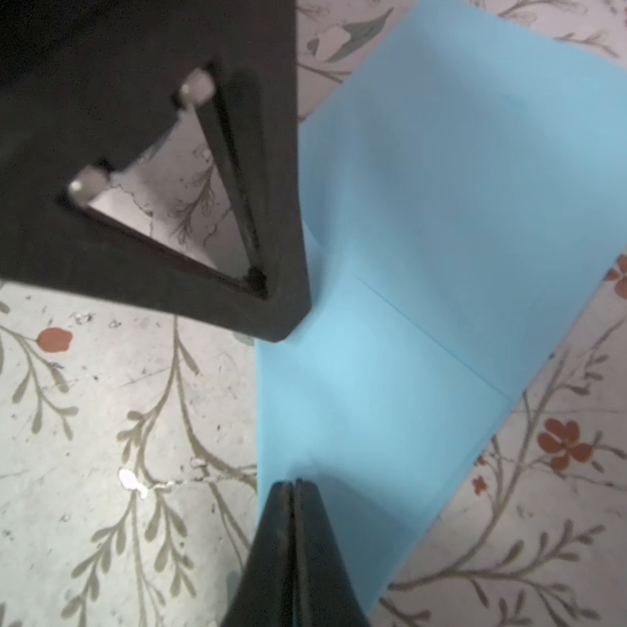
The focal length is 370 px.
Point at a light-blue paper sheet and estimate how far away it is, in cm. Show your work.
Position in the image: (492, 156)
Edges: (258, 479), (563, 44)
Size in pixels = √((563 - 258)² + (479 - 44)²) = 531 px
Actual size ≈ 16.8 cm
Depth = focal length × actual size / size in pixels = 370 × 16.8 / 531 = 11.7 cm
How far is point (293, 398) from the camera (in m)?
0.105
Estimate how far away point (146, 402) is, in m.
0.108
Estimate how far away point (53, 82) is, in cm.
4.3
